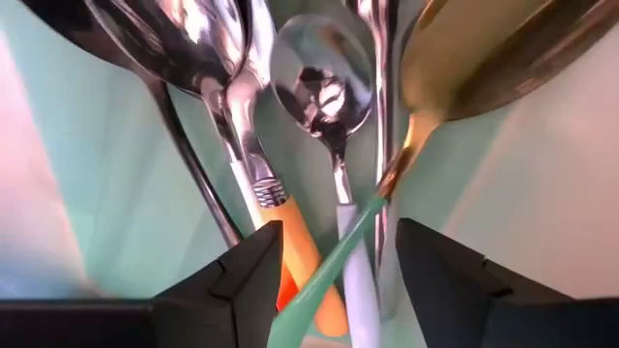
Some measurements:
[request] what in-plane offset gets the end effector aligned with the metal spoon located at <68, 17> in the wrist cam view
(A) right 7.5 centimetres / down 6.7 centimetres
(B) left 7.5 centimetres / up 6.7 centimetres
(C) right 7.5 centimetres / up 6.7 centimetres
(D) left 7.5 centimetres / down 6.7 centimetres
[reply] (B)
